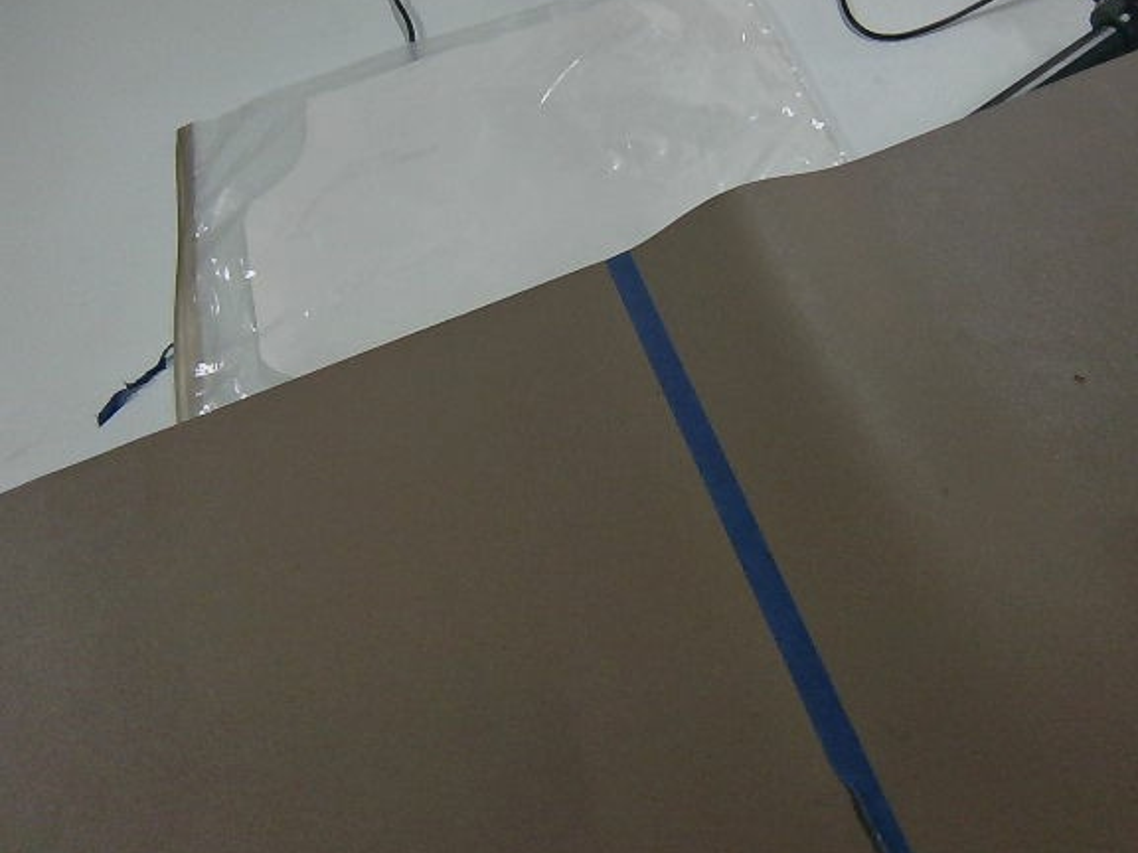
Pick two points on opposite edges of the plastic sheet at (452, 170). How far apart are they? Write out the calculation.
Physical span ≈ 37.7 cm
Edges: (178, 276), (784, 43)
Span in the image = √((784 − 178)² + (276 − 43)²) = 649 px
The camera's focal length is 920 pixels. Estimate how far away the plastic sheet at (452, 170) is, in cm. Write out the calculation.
Depth = focal length × physical span / span in the image = 920 × 37.7 / 649 = 53.4 cm
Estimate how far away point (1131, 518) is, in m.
0.277
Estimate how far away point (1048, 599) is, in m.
0.270
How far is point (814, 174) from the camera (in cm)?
35.7
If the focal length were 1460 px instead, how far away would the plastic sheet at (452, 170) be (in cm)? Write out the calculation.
Depth = focal length × physical span / span in the image = 1460 × 37.7 / 649 = 84.8 cm
